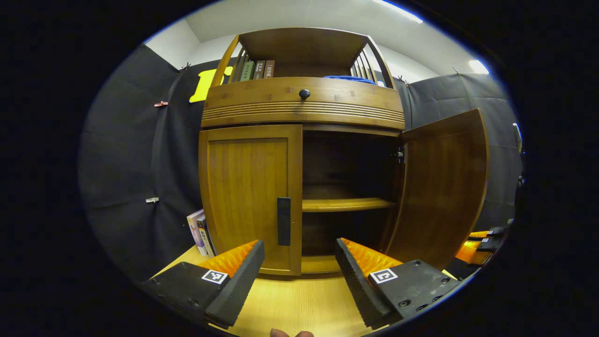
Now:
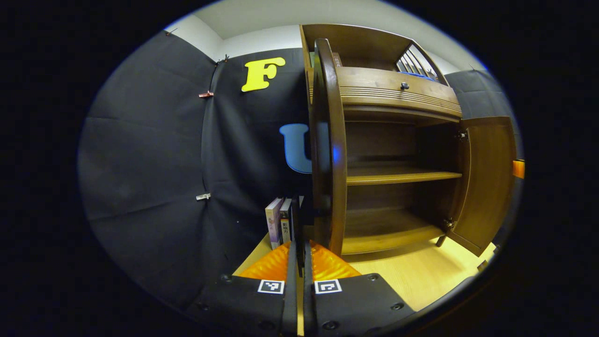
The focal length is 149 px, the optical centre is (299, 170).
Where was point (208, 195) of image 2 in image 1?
[156, 199]
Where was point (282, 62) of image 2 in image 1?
[234, 68]
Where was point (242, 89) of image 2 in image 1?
[190, 99]
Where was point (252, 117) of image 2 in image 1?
[195, 127]
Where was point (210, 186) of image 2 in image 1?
[158, 190]
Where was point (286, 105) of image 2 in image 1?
hidden
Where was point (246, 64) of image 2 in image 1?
[199, 74]
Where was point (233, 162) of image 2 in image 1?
[177, 171]
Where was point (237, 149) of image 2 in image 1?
[180, 158]
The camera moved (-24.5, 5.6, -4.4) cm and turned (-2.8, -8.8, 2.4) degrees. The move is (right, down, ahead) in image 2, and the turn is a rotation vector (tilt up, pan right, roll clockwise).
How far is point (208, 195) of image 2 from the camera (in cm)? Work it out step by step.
Match in image 1: (156, 199)
Lens distortion: too large to triangulate
Depth ≈ 81.9 cm
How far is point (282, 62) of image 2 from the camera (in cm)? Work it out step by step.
Match in image 1: (234, 68)
Lens distortion: too large to triangulate
Depth ≈ 77.5 cm
